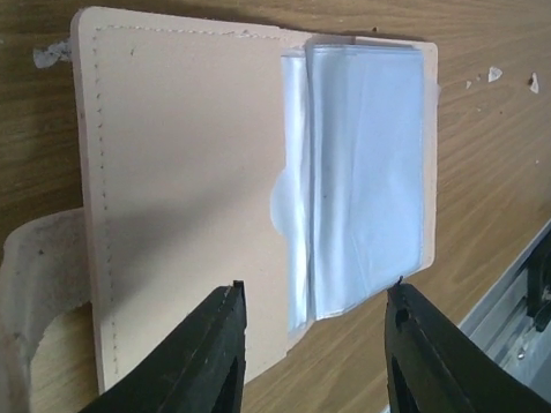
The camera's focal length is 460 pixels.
Work out whether, in its camera frame, the gripper shifts up or down to point straight at the beige card holder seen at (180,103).
up
What's the lateral misalignment of the beige card holder relative to the jaws, in meters?
left 0.033
